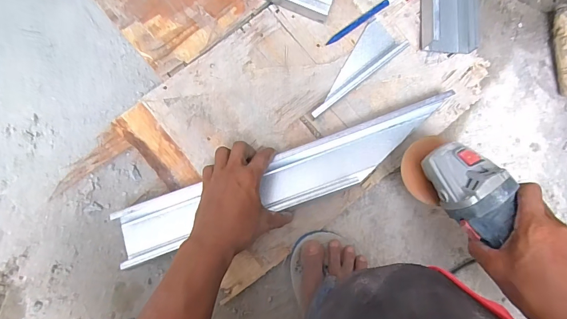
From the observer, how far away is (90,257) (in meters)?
0.496

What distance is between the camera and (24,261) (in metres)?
0.492

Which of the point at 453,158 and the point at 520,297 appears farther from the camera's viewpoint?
the point at 453,158

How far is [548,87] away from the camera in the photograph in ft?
1.785

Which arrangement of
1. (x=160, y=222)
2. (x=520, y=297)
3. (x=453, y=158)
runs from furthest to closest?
1. (x=160, y=222)
2. (x=453, y=158)
3. (x=520, y=297)

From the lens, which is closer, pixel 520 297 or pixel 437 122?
pixel 520 297

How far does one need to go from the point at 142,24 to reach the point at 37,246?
1.149 feet

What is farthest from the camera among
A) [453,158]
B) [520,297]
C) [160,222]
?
[160,222]

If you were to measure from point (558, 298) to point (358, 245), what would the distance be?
0.790 ft

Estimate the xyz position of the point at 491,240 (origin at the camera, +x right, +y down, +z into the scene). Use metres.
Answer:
(0.229, 0.089, 0.382)

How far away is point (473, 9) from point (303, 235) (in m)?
0.434

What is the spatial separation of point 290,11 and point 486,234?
1.287ft

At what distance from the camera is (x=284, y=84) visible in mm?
510

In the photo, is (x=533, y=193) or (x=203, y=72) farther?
(x=203, y=72)

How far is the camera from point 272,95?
50.5 centimetres

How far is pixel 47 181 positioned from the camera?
1.640ft

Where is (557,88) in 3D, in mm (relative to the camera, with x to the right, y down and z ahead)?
(426, -111, 540)

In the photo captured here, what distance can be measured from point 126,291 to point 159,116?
0.835ft

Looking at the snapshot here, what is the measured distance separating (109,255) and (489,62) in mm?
622

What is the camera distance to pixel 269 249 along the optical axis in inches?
19.57

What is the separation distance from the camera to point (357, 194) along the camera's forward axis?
1.672ft

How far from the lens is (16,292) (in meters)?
0.490

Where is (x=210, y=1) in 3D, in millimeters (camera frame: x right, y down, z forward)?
(-106, -230, 507)
